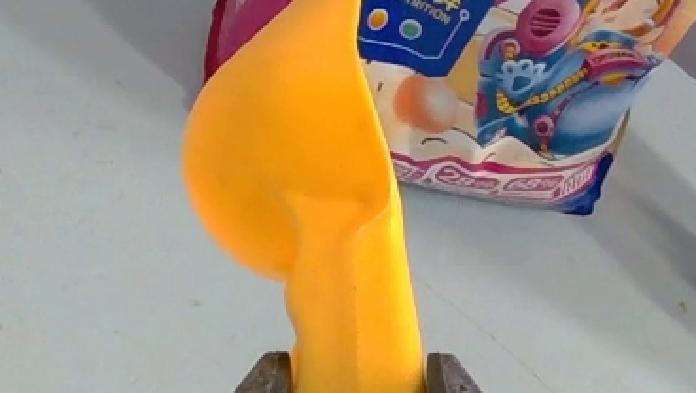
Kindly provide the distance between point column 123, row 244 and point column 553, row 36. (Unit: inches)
10
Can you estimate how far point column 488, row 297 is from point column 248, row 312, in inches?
6
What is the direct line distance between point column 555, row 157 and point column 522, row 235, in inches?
4
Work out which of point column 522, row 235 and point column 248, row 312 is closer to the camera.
point column 248, row 312
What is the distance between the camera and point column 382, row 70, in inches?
18
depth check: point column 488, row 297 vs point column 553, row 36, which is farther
point column 488, row 297
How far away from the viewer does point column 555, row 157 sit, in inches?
19
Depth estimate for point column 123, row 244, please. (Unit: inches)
18
